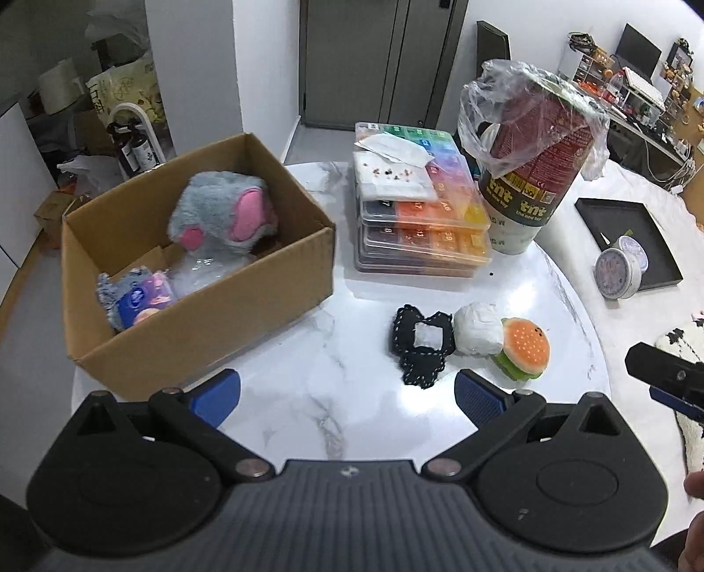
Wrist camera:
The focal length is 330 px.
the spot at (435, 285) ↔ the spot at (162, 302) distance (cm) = 25
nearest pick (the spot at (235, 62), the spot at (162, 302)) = spot at (162, 302)
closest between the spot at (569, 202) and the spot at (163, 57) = spot at (163, 57)
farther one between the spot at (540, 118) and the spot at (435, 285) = spot at (435, 285)
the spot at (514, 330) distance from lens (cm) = 27
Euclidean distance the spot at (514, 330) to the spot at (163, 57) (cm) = 98
